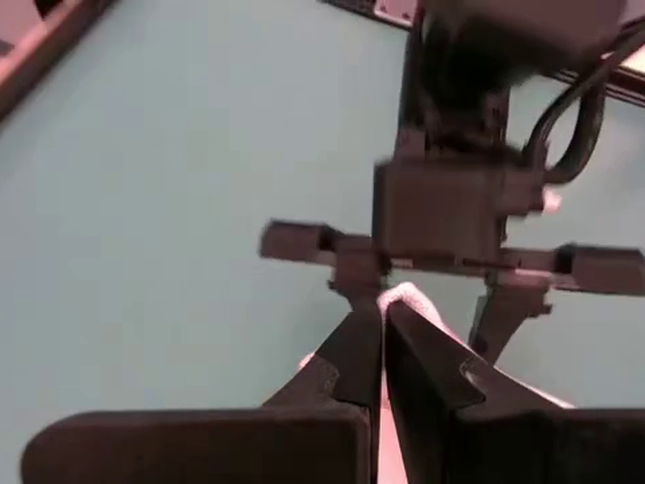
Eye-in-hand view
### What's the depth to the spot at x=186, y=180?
I'd estimate 39.7 centimetres.

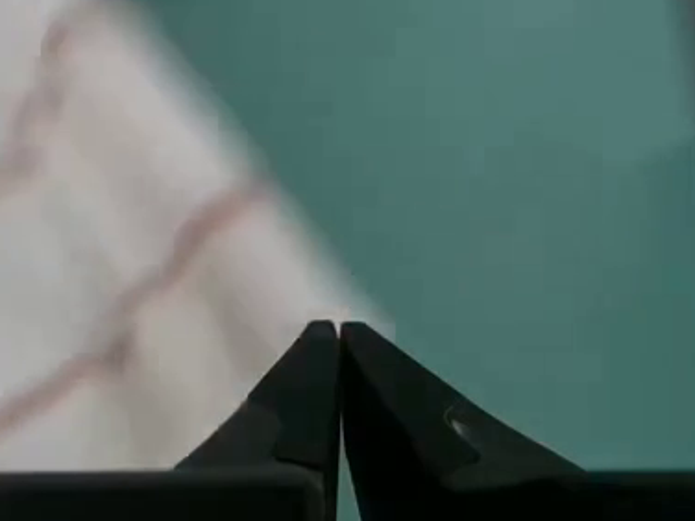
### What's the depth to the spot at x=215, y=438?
I'd estimate 6.5 centimetres.

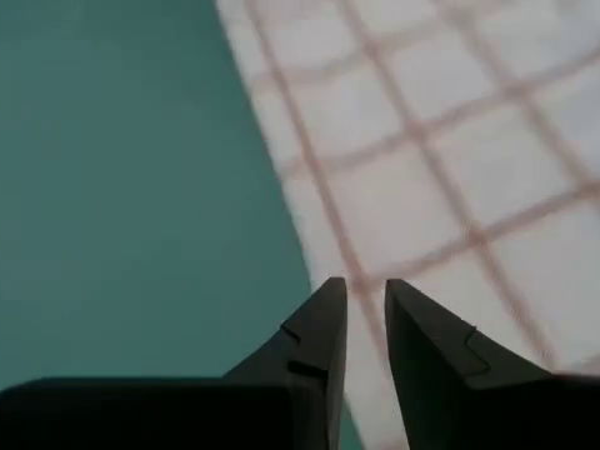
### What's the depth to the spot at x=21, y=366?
I'd estimate 23.3 centimetres.

